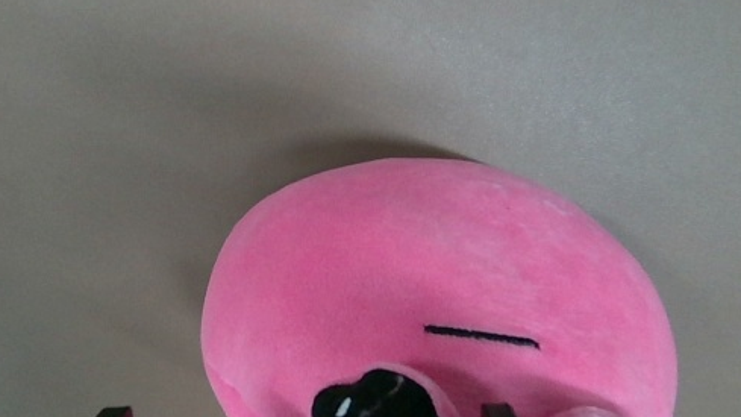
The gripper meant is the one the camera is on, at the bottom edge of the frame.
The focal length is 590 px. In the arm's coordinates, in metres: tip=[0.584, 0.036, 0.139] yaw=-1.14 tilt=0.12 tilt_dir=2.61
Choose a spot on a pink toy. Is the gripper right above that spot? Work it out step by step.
Pink toy: pixel (450, 276)
Going straight down, the gripper lands at: (309, 416)
Offset right in the image ~ 0.043 m
Offset up in the image ~ 0.026 m
Image right, in the arm's axes = (cos(yaw), sin(yaw)) = (cos(-1.14), sin(-1.14)) = (0.418, -0.909)
Image up, in the arm's axes = (-sin(yaw), cos(yaw)) = (0.909, 0.418)
Move = offset right * image right + offset up * image up = 0.043 * (0.418, -0.909) + 0.026 * (0.909, 0.418) = (0.042, -0.028) m
Goal = tip + move = (0.584, 0.036) + (0.042, -0.028) = (0.626, 0.008) m
Length of the move = sqrt(0.042**2 + (-0.028)**2) = 0.050 m
Lined up (within 0.02 m)? 0.050 >= 0.02, so no
